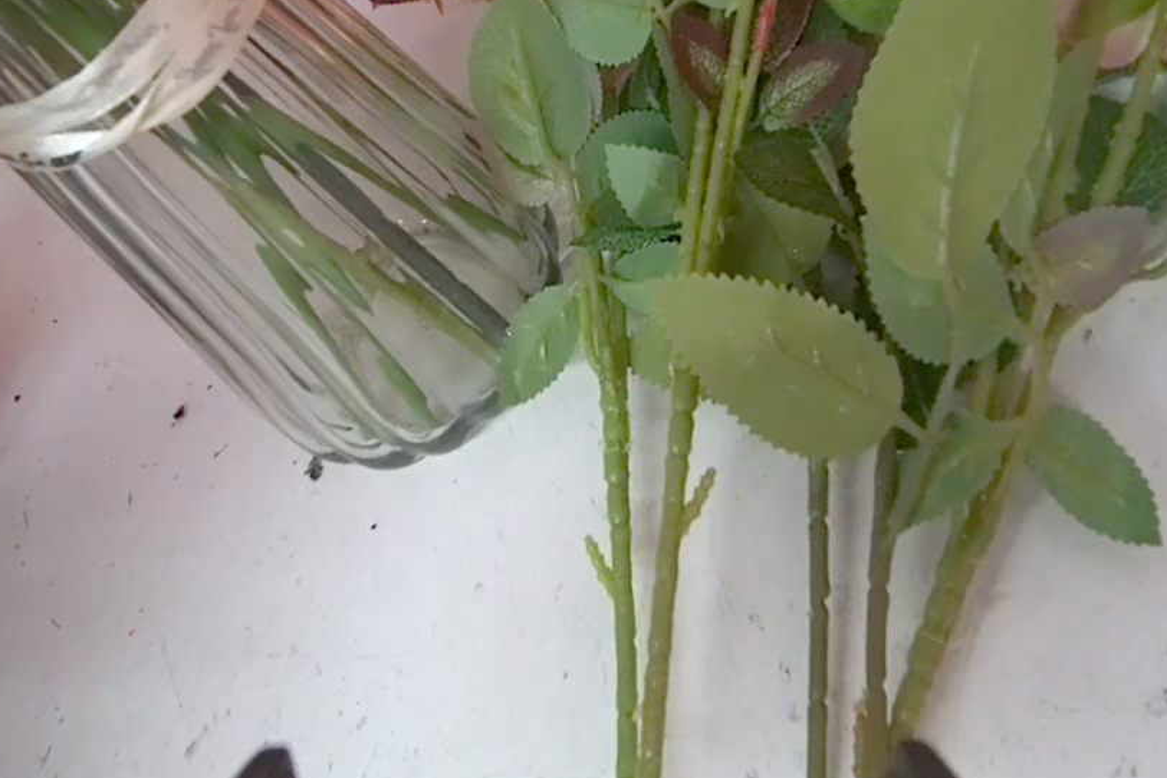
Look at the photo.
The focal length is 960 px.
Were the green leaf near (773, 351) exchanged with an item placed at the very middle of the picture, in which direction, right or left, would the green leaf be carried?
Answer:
left
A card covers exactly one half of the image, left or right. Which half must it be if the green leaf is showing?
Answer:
left
